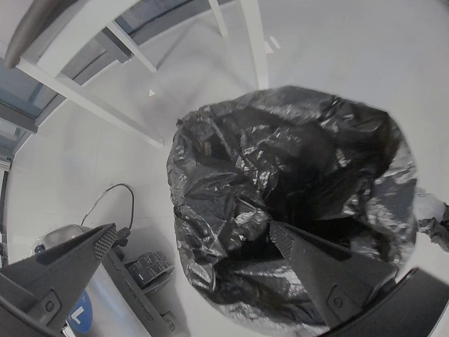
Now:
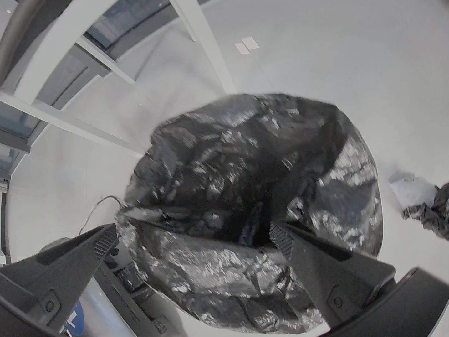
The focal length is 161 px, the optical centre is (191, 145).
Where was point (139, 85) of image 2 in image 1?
[161, 74]
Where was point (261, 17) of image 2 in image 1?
[291, 20]
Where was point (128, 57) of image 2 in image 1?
[151, 45]
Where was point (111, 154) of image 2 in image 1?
[126, 141]
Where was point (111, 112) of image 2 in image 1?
[129, 99]
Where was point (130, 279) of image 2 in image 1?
[141, 273]
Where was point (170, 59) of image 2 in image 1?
[196, 50]
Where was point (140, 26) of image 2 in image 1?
[166, 15]
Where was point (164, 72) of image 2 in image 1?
[188, 63]
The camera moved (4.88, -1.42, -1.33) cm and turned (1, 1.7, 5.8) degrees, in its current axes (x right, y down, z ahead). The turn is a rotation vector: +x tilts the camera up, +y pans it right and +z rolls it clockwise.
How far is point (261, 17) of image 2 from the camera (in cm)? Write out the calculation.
Match in image 1: (291, 20)
Lens distortion: too large to triangulate
Estimated depth ~ 46.7 cm
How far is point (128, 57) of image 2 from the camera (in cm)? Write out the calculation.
Match in image 1: (151, 45)
Lens distortion: too large to triangulate
Estimated depth ~ 77.0 cm
